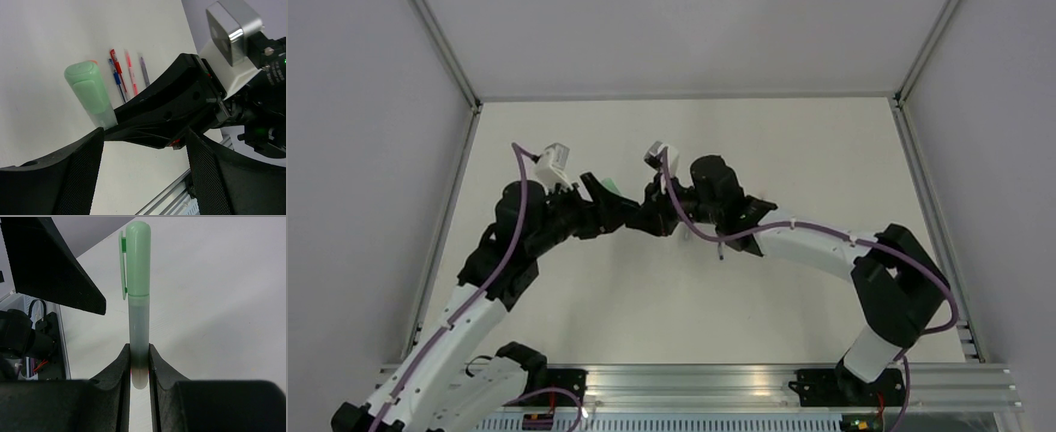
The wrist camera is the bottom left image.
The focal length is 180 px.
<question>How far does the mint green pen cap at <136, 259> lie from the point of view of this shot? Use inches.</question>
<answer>Somewhere near 3.8 inches.</answer>
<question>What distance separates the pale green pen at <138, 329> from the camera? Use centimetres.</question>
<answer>Around 11.6 centimetres.</answer>
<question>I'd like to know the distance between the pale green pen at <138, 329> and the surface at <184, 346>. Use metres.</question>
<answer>approx 0.216 metres</answer>
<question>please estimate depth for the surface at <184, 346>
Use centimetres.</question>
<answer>The surface at <184, 346> sits about 31.4 centimetres away.</answer>
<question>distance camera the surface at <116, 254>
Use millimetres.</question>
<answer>Close to 475 millimetres.</answer>
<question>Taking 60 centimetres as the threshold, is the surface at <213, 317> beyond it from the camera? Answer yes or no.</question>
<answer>no</answer>
